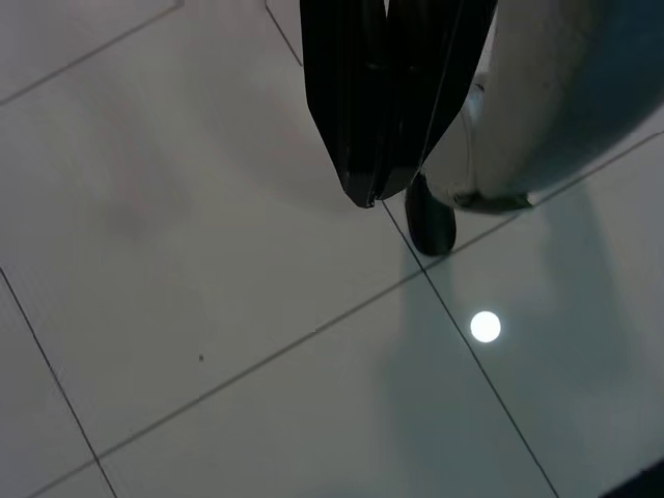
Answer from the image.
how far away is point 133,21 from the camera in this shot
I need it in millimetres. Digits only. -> 689
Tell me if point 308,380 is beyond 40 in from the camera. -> No.
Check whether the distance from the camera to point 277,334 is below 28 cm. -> No.
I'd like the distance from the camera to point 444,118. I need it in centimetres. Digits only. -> 7.7
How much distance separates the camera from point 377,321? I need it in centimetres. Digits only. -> 63.3
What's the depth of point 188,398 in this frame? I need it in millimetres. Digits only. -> 636
